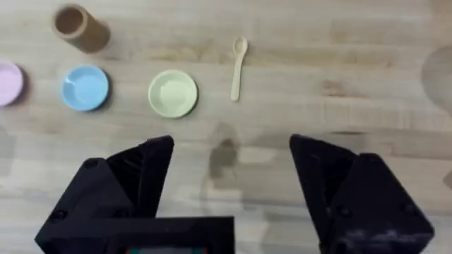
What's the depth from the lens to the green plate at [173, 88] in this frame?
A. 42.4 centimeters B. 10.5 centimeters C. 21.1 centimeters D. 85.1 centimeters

A

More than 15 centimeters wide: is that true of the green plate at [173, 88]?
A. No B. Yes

A

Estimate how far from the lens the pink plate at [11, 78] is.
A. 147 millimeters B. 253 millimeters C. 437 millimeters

C

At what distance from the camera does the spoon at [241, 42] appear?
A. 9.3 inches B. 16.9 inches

B

